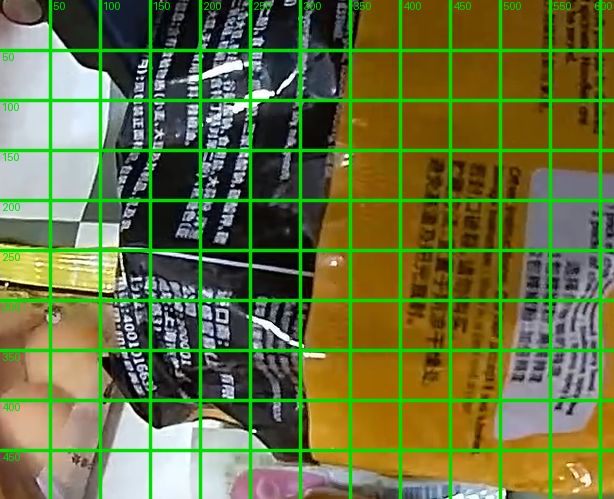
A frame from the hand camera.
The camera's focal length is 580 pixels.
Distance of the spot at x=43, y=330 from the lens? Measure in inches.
6.1 in

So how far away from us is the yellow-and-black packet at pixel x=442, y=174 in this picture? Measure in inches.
2.9 in

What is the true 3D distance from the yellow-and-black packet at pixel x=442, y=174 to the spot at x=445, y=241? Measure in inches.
0.3 in

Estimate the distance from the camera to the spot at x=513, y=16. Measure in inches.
2.9 in

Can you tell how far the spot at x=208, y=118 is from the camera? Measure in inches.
3.4 in

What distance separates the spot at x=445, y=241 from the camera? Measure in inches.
2.8 in

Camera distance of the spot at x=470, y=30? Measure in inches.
2.9 in

